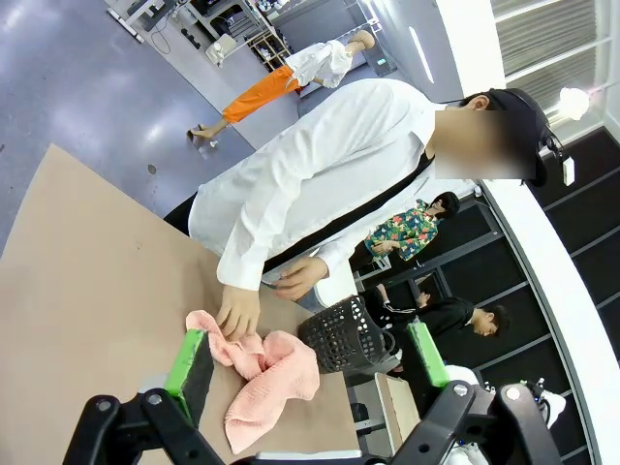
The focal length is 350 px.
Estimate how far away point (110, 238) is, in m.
0.58
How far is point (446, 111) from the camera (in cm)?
79.4
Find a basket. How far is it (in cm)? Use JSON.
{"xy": [347, 341], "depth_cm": 99.5}
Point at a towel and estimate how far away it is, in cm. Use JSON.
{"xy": [278, 367], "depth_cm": 78.1}
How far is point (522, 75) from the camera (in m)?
3.41
